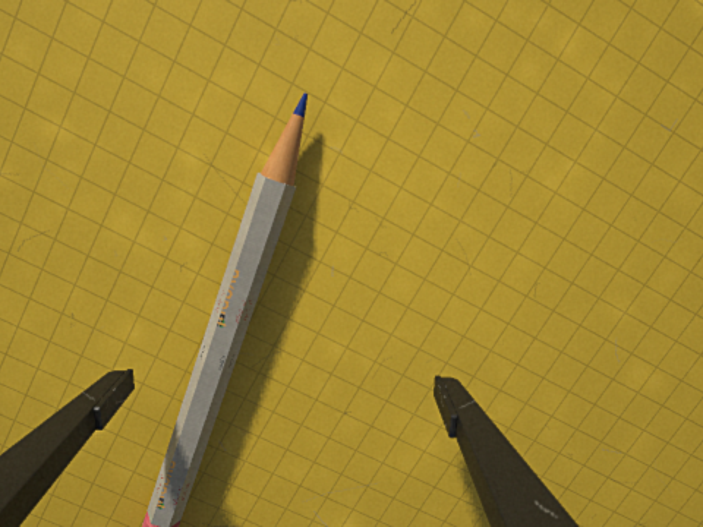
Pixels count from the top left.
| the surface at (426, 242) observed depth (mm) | 119 |
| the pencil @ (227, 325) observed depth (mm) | 112 |
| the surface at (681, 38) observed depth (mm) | 112 |
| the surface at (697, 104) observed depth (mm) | 115 |
